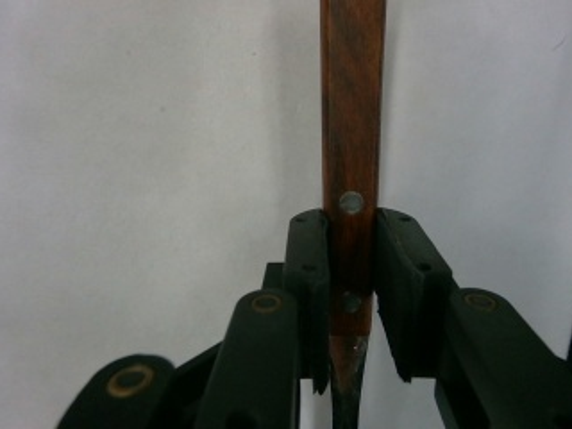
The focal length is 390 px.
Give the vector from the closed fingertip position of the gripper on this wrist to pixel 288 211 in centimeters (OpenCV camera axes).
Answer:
(-1.8, -0.8, 1.1)

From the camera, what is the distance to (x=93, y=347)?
0.418ft

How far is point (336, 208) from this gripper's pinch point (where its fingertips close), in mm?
28

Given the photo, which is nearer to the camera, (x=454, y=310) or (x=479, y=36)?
(x=454, y=310)

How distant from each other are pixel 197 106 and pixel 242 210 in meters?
0.035

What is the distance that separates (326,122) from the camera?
0.082 meters

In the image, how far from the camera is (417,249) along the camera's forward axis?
0.248ft

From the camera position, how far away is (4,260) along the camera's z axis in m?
0.128

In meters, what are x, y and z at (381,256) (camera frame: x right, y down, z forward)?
(0.022, 0.010, 0.087)

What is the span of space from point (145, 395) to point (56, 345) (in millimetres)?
96

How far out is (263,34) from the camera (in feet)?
0.402

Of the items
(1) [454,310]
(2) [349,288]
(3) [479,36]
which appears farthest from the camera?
(3) [479,36]

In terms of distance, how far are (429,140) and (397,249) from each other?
58 millimetres

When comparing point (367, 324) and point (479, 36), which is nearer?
point (367, 324)

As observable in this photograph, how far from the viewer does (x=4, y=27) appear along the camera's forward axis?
12.6cm

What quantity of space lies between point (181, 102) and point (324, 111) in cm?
6.0

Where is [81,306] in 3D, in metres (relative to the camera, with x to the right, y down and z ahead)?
(-0.064, 0.029, 0.127)

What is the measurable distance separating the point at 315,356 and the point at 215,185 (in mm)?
69

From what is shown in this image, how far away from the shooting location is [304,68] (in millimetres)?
122

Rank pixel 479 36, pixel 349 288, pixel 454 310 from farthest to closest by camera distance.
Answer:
pixel 479 36 → pixel 349 288 → pixel 454 310

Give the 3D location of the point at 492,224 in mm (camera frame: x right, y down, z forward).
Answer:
(67, 3, 120)

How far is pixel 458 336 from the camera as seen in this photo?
0.198ft

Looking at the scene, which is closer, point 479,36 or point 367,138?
point 367,138

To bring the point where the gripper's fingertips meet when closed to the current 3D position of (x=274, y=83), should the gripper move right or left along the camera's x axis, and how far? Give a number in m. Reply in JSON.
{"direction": "left", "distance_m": 0.022}

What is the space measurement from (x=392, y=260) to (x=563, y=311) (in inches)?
3.30

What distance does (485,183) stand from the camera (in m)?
0.120

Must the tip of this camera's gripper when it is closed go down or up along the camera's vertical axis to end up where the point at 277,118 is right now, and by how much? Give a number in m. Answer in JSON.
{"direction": "up", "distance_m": 0.038}
